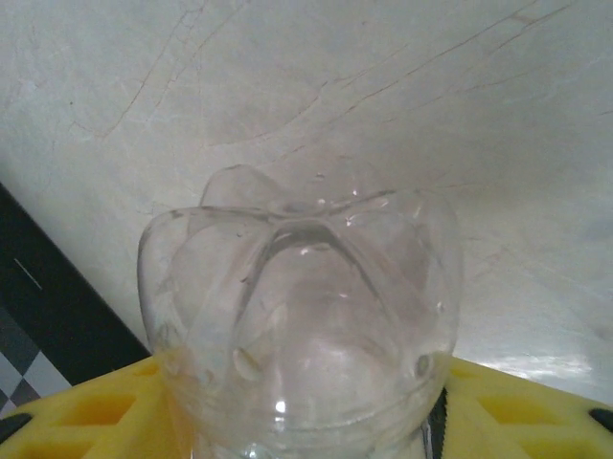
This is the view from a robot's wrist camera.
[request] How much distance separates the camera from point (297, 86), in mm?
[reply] Depth: 124 millimetres.
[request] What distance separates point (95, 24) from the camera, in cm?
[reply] About 14.9 centimetres.
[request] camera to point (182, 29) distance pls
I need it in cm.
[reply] That's 13.3 centimetres.
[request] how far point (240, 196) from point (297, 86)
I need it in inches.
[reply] They're about 1.8 inches apart.
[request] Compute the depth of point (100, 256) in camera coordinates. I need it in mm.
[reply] I'd say 206 millimetres.
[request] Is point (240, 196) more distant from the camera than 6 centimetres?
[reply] Yes.
